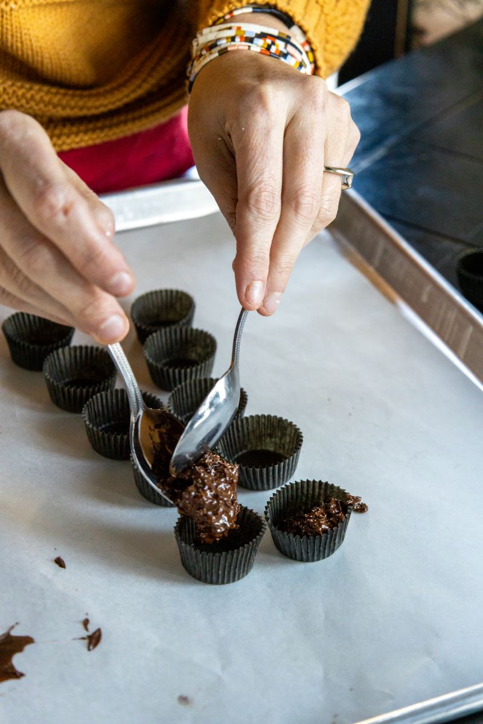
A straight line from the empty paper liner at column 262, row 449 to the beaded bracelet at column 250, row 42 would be 21.3 cm long.
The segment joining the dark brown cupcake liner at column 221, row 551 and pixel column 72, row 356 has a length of 17.9 cm.
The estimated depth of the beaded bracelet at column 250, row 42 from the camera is 60.1 cm.
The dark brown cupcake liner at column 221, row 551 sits 54.8 cm from the camera.
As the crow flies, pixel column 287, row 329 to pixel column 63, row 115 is 18.5 cm.
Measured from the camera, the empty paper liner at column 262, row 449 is 63.0 cm away.
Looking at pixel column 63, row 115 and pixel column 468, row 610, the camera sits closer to pixel column 468, row 610.
